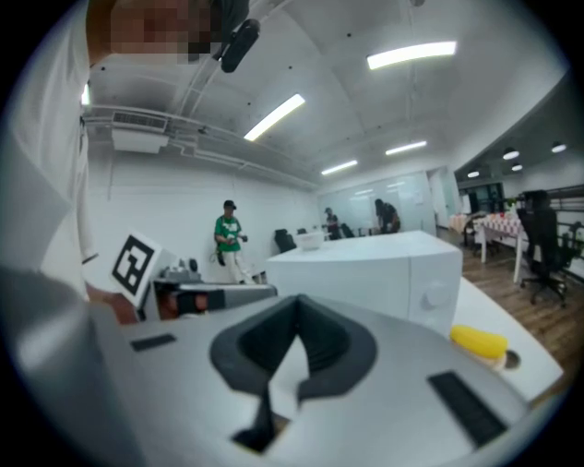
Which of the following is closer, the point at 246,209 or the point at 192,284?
the point at 192,284

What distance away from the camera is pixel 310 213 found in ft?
18.351

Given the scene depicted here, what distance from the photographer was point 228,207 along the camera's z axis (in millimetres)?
2345

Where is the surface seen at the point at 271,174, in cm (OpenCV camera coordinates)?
(-63.2, -180.0, 406.0)

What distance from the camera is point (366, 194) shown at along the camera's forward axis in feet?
15.299

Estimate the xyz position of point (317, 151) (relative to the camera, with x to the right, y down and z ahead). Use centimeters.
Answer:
(93.4, -299.6, 459.3)

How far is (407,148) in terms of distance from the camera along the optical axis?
276.1 cm

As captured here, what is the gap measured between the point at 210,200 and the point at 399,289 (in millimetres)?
3328

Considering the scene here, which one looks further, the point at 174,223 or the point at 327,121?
the point at 327,121

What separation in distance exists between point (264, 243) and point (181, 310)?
3648 millimetres

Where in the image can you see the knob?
(430,297)

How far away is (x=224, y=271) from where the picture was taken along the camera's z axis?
9.206 ft

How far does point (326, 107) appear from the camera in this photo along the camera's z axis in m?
2.490

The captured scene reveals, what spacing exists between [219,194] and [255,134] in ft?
5.179

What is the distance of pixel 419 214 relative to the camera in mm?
3538

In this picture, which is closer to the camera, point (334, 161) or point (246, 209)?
point (246, 209)

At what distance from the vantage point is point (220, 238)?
7.440ft

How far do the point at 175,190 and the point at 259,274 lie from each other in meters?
2.551
